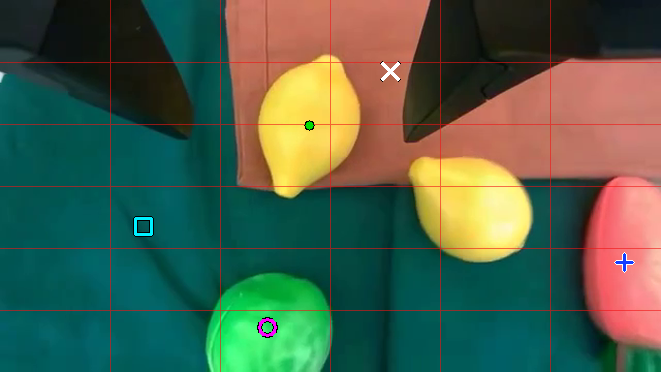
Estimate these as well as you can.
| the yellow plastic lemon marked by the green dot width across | 4.6 cm. |
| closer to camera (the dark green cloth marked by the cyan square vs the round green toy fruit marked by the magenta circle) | The round green toy fruit. |
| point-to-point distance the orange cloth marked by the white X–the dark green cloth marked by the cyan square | 14.0 cm. |
